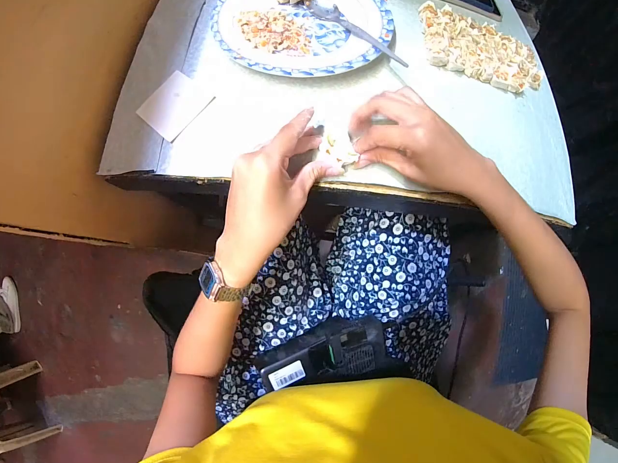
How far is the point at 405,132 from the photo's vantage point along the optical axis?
0.744ft

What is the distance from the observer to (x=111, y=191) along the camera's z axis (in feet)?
1.095

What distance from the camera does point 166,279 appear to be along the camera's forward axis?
1.244ft

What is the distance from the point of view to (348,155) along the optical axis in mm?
279

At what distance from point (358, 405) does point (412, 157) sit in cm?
22.4

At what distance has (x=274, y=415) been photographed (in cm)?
23.5

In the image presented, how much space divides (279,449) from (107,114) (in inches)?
15.85

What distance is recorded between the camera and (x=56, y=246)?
0.770 meters

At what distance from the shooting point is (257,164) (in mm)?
218

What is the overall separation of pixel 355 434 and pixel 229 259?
188 millimetres

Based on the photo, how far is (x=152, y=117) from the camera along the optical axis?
0.957ft

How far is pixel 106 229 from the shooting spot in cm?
35.4

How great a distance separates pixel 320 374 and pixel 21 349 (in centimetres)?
121.4

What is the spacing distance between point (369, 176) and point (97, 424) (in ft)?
3.814

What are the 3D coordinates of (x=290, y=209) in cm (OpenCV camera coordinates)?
(-1.5, -1.8, 24.3)

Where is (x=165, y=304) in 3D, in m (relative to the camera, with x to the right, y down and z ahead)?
(-0.203, 0.106, 0.385)

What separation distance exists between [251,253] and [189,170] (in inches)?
4.77

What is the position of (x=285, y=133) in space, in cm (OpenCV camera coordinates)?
(-1.7, -7.9, 23.2)
